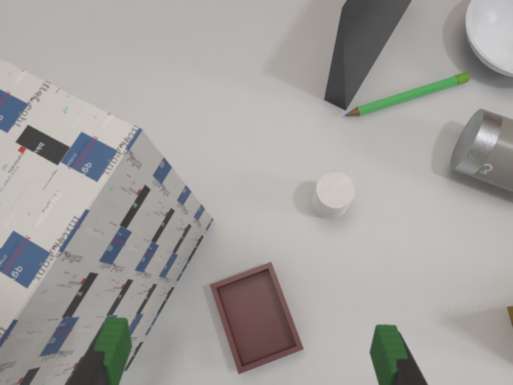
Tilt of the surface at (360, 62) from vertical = 11°
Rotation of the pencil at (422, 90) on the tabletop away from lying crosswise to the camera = 18°
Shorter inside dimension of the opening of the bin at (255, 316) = 5 cm
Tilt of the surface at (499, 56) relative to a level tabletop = 0°
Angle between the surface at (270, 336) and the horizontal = 0°
